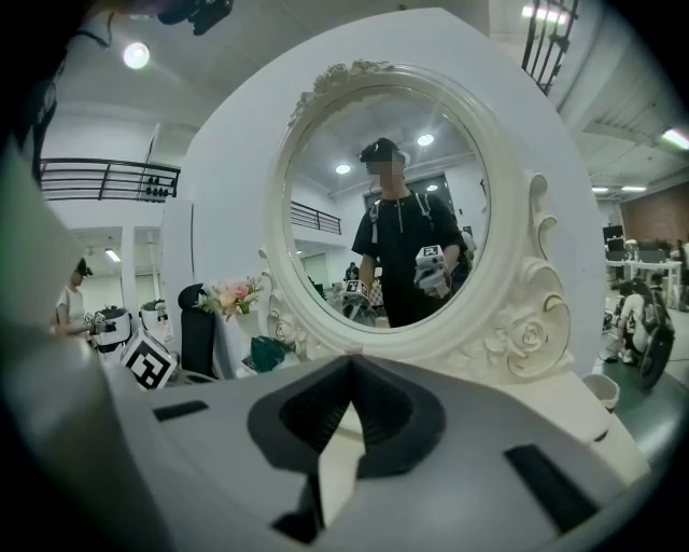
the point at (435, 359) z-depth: 227 millimetres
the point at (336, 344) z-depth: 314 millimetres
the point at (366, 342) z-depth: 288 millimetres
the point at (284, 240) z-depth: 407 millimetres
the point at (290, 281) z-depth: 377 millimetres
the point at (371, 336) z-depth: 297 millimetres
